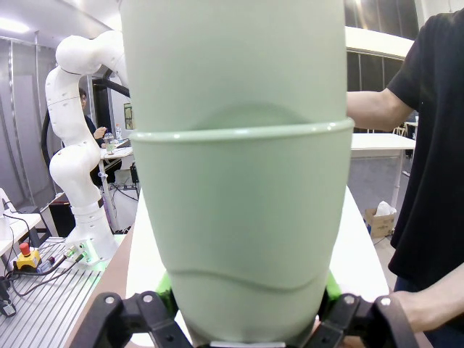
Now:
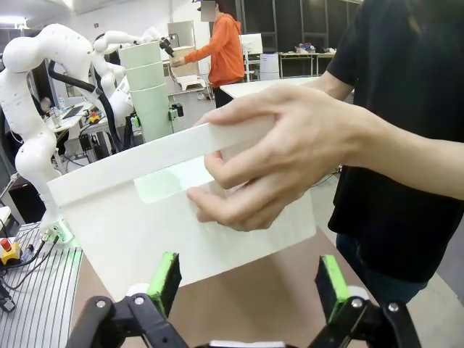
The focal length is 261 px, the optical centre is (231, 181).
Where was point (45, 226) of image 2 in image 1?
[71, 242]
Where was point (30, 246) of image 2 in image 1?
[52, 258]
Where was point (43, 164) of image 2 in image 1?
[79, 174]
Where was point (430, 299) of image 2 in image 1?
out of view
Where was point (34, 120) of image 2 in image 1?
[79, 126]
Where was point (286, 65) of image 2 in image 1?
hidden
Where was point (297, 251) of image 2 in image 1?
hidden
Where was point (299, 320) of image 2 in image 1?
out of view
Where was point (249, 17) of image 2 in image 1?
hidden
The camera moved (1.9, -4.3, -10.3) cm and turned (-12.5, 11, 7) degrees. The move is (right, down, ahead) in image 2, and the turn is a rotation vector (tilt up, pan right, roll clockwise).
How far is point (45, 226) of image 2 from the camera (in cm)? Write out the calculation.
In image 1: (71, 242)
Lens distortion: too large to triangulate
Depth by eye ≈ 78.4 cm
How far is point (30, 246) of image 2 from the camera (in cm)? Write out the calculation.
In image 1: (52, 258)
Lens distortion: too large to triangulate
Depth by eye ≈ 78.6 cm
